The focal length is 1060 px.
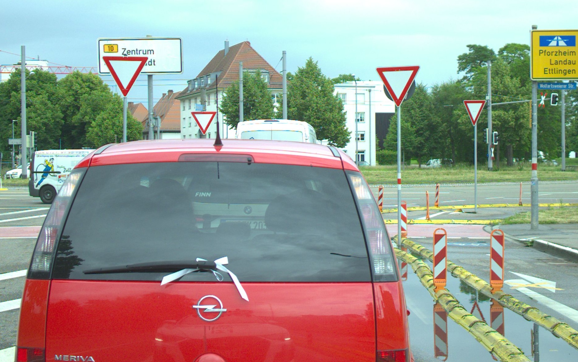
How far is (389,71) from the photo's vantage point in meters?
19.2

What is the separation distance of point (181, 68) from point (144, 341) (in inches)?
775

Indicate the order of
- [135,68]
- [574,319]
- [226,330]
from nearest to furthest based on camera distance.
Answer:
1. [226,330]
2. [574,319]
3. [135,68]

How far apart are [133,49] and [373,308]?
19.7m

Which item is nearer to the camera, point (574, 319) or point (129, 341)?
point (129, 341)

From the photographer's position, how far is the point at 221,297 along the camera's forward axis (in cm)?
393

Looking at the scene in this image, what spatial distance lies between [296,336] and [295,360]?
10cm

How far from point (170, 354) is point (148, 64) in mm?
15448

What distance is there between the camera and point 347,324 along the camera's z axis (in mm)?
3979

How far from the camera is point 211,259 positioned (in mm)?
4102

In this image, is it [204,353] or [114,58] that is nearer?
[204,353]

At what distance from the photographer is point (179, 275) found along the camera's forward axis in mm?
3900

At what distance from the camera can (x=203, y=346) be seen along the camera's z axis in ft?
12.8

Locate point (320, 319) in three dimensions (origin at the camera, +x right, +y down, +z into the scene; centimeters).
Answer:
(12, 51, 396)

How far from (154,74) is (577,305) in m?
13.5

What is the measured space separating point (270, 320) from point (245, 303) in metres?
0.11

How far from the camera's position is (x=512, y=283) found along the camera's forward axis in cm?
1370

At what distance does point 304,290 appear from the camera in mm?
3940

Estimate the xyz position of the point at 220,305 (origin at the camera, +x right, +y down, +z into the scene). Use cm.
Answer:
(-25, 46, 393)

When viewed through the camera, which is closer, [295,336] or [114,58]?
[295,336]

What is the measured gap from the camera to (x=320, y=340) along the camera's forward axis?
3950 mm

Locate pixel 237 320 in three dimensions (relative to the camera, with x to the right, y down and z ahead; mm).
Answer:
(-190, 512, 3927)

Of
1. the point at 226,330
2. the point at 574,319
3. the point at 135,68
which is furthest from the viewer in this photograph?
the point at 135,68
